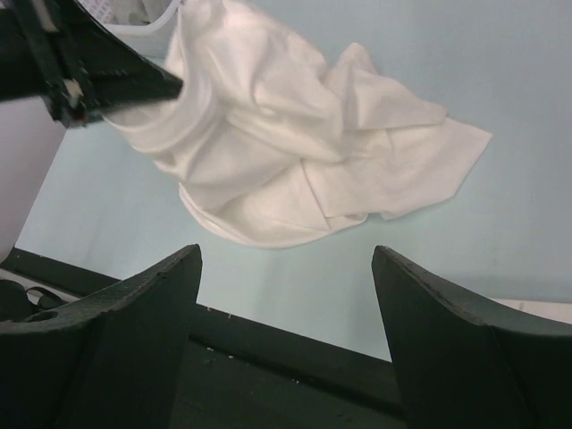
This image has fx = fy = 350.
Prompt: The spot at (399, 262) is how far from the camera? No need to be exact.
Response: 121 mm

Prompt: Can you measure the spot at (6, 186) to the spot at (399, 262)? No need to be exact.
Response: 706 mm

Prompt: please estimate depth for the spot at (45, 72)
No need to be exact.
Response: 221 mm

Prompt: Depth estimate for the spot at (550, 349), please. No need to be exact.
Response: 49 mm

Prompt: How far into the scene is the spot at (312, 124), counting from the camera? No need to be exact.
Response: 313 mm

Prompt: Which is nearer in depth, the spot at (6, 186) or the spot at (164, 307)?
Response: The spot at (164, 307)

